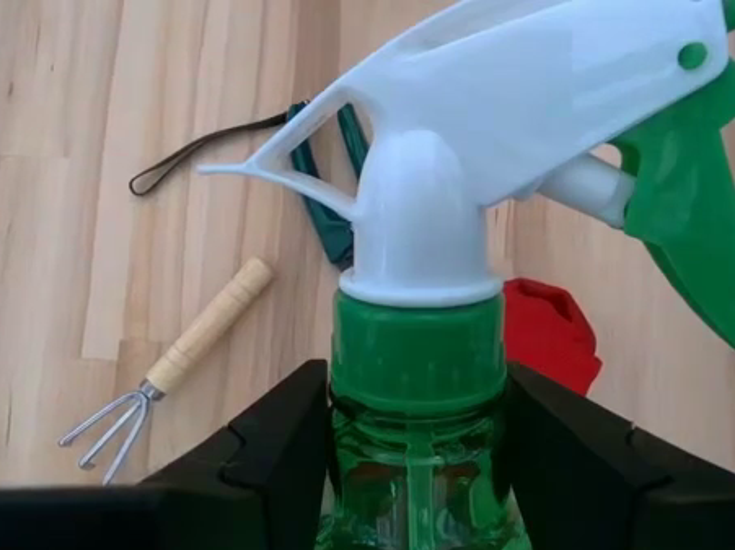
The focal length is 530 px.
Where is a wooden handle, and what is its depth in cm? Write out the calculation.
Location: (170, 371)
Opposite edges: (156, 386), (265, 264)
Apparent size = sqrt((265 - 156)^2 + (386 - 264)^2) = 164 px
Actual size: about 9.0 cm
Depth = focal length * actual size / apparent size = 530 * 9.0 / 164 = 29.1 cm
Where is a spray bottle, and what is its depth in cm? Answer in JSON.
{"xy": [585, 72], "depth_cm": 7.2}
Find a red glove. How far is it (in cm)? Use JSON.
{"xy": [550, 336], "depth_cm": 25.3}
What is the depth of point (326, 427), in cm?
9.4
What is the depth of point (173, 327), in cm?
31.4
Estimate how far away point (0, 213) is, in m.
0.326
